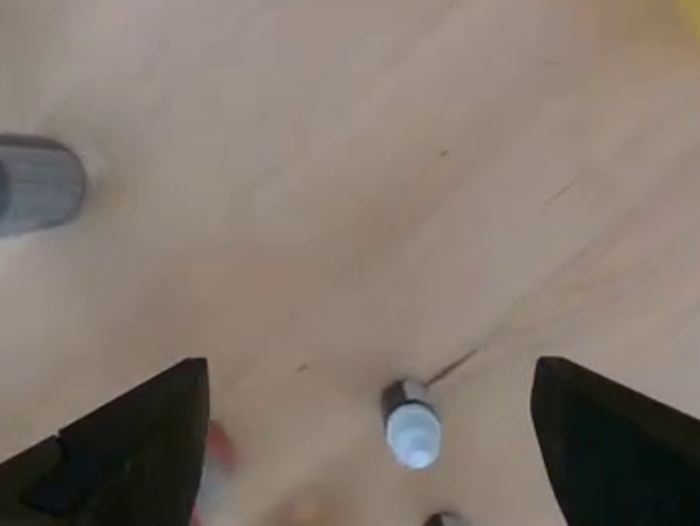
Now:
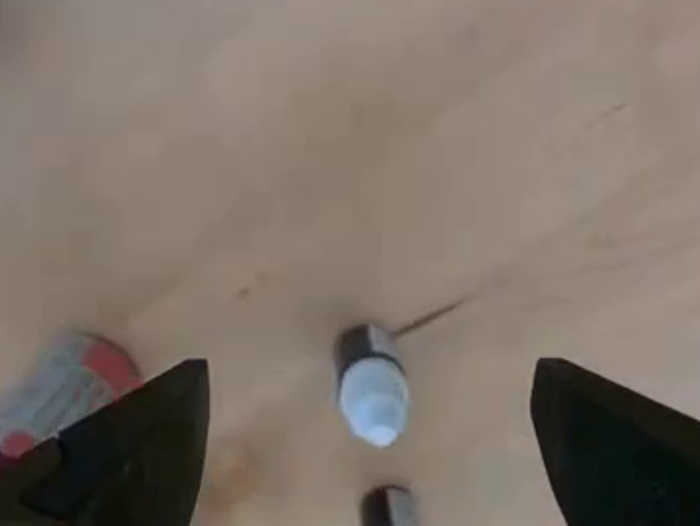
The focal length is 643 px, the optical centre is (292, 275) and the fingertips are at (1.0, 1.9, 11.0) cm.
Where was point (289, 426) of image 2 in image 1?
[354, 471]
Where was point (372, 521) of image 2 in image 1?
out of view
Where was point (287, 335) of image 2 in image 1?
[341, 396]
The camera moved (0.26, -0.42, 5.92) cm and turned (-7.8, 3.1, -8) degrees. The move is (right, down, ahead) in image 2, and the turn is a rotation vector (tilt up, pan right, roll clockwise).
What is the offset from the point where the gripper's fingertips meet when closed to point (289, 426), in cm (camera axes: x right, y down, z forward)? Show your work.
In image 1: (354, 471)
Lens distortion: small
With the camera's turn undone = (354, 471) rotated by (7.8, -3.1, 8) degrees = (297, 382)
Disparity in y = 382 - 426 = -44 px
Pixels from centre = 382 - 275 = 107 px
Depth = (focal length * move down - pixels from centre * move ahead) / disparity = (643 * (-0.42) - 107 * 5.92) / (-44) = (-270.06 - 633.44) / (-44) = -903.5 / (-44) = 20.5 cm
Right of the camera = (x - centre x) * depth / focal length = (289 - 292) * 20.5 / 643 = -0.1 cm
Down from the camera = (y - centre y) * depth / focal length = (426 - 275) * 20.5 / 643 = 4.8 cm
Offset = (right, down, depth) - fingertips = (-0.1, 4.8, 20.5) - (1.0, 1.9, 11.0) = (-1.1, 2.9, 9.5) cm
Between the fingers? no
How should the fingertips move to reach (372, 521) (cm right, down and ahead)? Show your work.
In image 1: out of view, so can't triangulate
Estimated depth ≈ 20.3 cm
Right of the camera = (x - centre x) * depth / focal length = (372 - 292) * 20.3 / 643 = 2.5 cm
Down from the camera = (y - centre y) * depth / focal length = (521 - 275) * 20.3 / 643 = 7.8 cm
Offset = (right, down, depth) - fingertips = (2.5, 7.8, 20.3) - (1.0, 1.9, 11.0) = (1.5, 5.9, 9.3) cm
Between the fingers? no
